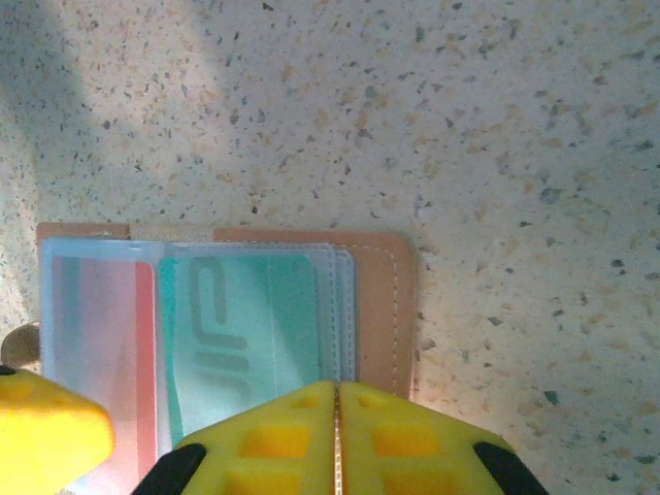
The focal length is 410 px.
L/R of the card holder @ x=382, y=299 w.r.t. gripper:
right
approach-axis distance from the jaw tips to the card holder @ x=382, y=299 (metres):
0.011
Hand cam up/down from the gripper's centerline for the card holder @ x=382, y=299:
up
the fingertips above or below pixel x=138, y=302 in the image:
below
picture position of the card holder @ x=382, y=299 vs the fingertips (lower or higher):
higher
